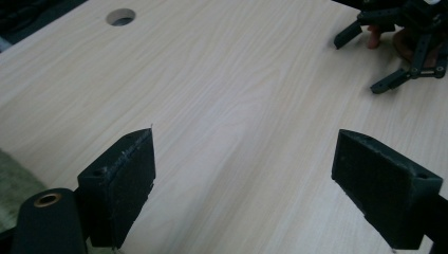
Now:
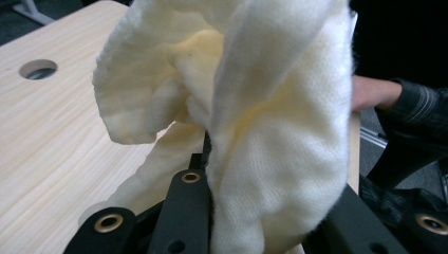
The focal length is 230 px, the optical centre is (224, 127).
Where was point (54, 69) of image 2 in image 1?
[133, 17]
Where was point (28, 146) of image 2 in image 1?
[116, 81]
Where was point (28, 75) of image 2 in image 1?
[112, 23]
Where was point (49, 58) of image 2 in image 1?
[128, 7]
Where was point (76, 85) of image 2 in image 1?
[152, 30]
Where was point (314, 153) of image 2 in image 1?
out of view
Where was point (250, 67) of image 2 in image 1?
out of view
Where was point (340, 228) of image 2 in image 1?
on the gripper
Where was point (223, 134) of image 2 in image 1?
out of view
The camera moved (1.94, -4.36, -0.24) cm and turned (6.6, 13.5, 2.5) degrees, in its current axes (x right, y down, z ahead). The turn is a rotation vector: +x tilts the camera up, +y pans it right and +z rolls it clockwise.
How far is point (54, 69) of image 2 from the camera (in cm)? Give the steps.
In image 1: (133, 17)
Lens distortion: small
With the camera's turn undone = (133, 17) rotated by (-6.6, -13.5, -2.5) degrees = (64, 41)
Disparity in y = 41 − 69 = -28 px
Pixels from centre = 41 − 127 = -86 px
Depth = (focal length × move down − pixels from centre × move ahead) / disparity = (230 × (-4.36) − (-86) × (-0.24)) / (-28) = (-1002.8 − 20.64) / (-28) = -1023.44 / (-28) = 36.6 cm
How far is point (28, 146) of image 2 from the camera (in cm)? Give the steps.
In image 1: (116, 81)
Lens distortion: small
With the camera's turn undone = (116, 81) rotated by (-6.6, -13.5, -2.5) degrees = (41, 110)
Disparity in y = 110 − 146 = -36 px
Pixels from centre = 110 − 127 = -17 px
Depth = (focal length × move down − pixels from centre × move ahead) / disparity = (230 × (-4.36) − (-17) × (-0.24)) / (-36) = (-1002.8 − 4.08) / (-36) = -1006.88 / (-36) = 28.0 cm
